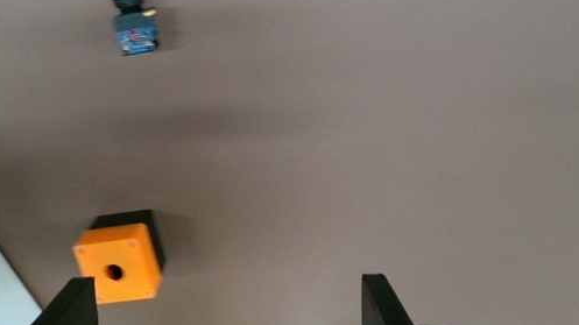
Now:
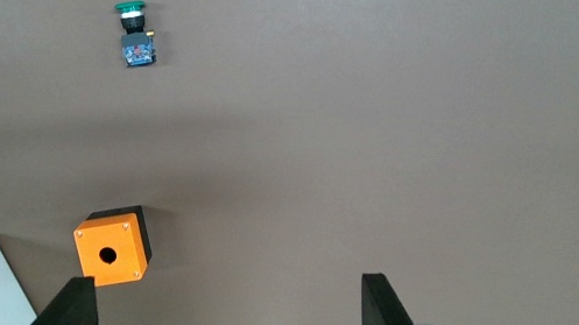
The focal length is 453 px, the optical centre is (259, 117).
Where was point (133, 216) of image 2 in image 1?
[141, 226]
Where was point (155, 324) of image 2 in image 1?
out of view
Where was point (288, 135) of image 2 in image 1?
[322, 133]
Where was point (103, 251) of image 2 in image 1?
[108, 268]
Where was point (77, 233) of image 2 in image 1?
[78, 248]
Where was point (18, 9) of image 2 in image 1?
out of view
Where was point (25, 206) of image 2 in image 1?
[21, 209]
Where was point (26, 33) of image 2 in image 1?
out of view
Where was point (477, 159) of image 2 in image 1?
[554, 160]
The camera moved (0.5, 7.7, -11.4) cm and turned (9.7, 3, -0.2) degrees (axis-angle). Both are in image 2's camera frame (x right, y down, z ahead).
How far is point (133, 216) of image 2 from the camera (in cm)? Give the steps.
In image 1: (141, 226)
Lens distortion: small
Without the rotation = (141, 226) rotated by (-9.7, -3, 0.2) degrees = (107, 313)
Parallax in y = 313 - 216 = 97 px
Pixels from centre = 313 - 117 = 196 px
Depth = (focal length * move down - pixels from centre * move ahead) / parallax = (453 * 7.7 - 196 * (-11.4)) / 97 = (3488.1 - (-2234.4)) / 97 = 5722.5 / 97 = 59.0 cm
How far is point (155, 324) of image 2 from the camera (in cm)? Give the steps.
In image 1: out of view, so can't triangulate
Depth by eye: about 64.7 cm
